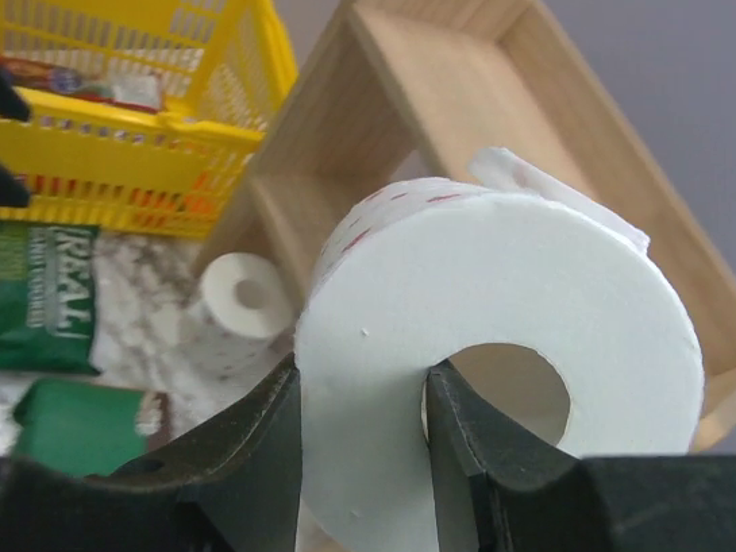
Prompt: Estimate depth: point (366, 0). I need it in m.
Response: Approximately 0.419 m.

Prompt: i need the depth for point (492, 307)
I need it in m.
Response: About 0.131 m from the camera.

Prompt: Which is farther away in this picture, point (227, 10) or point (93, 281)?
Response: Point (227, 10), it's more distant.

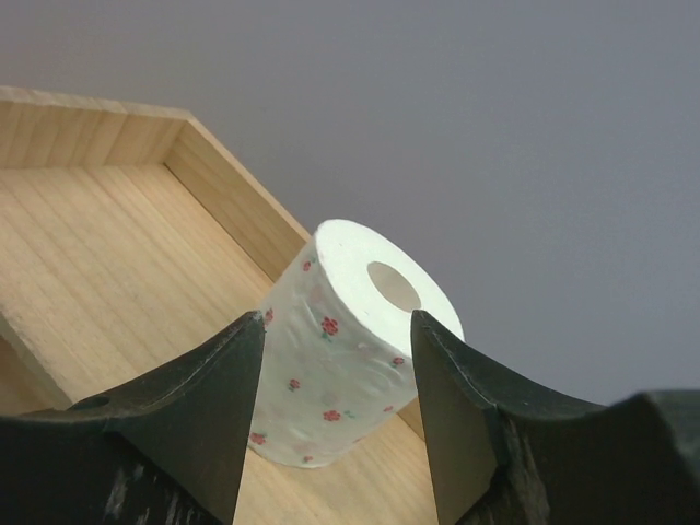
Prompt: Estimate depth: point (62, 257). I need it in m.
Response: Approximately 0.259 m.

Prompt: i need the depth for point (488, 125)
I need it in m.
Response: About 0.405 m from the camera.

Prompt: Which is farther away in this picture, point (441, 337) or point (606, 365)?
Response: Point (606, 365), it's more distant.

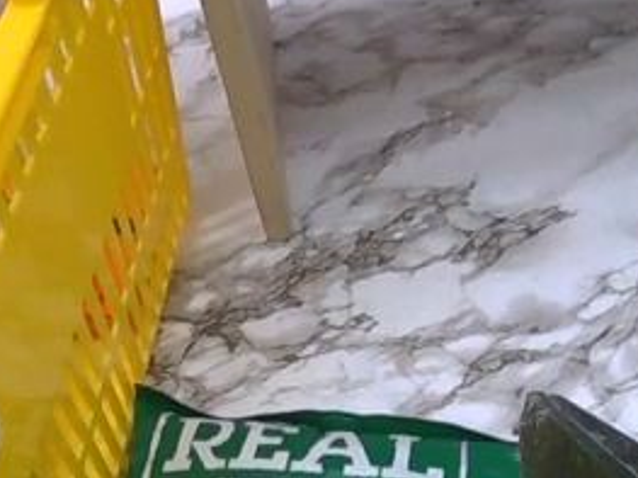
Prompt: Estimate depth: point (115, 287). I need it in m.
Response: Approximately 0.410 m.

Prompt: i need the depth for point (319, 357)
I need it in m.
Response: About 0.472 m from the camera.

Prompt: Which is farther away in this picture, point (343, 78) or point (440, 212)?
Response: Point (343, 78), it's more distant.

